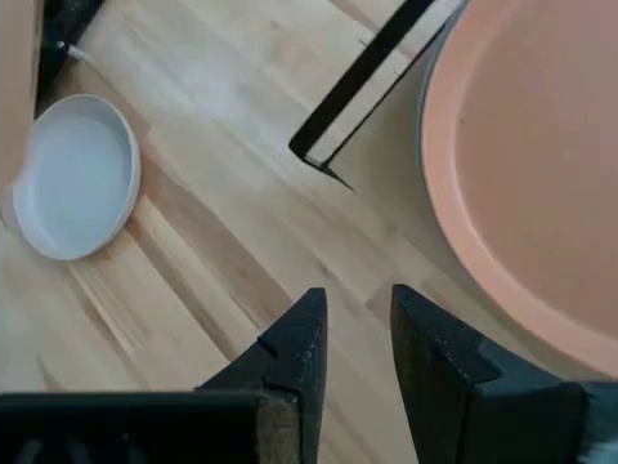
Of the spot at (336, 295) and the spot at (428, 415), the camera is farther from the spot at (336, 295).
From where the picture was taken, the spot at (563, 132) is about 174 millimetres away.
In the real scene, the spot at (502, 25) and the spot at (182, 357) are separated by 381 millimetres, point to point.
